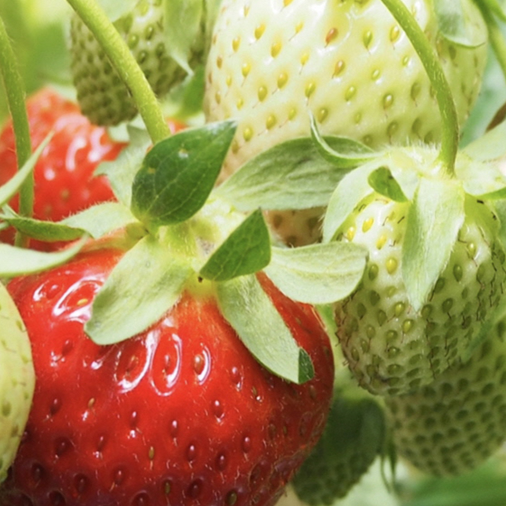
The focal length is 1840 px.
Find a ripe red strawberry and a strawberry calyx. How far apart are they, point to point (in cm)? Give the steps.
Ripe red strawberry: pixel (143, 464), depth ≈ 18.8 cm
Strawberry calyx: pixel (199, 247), depth ≈ 18.7 cm
Difference across the image ≈ 2.3 cm
Depth difference = 18.8 − 18.7 = 0.1 cm
Total distance = √(difference across the image² + depth difference²) = √(2.3² + 0.1²) = 2.3 cm
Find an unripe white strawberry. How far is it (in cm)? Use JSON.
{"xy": [330, 60], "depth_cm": 19.6}
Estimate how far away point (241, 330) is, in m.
0.188
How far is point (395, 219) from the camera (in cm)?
18.6
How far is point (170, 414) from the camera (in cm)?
18.6
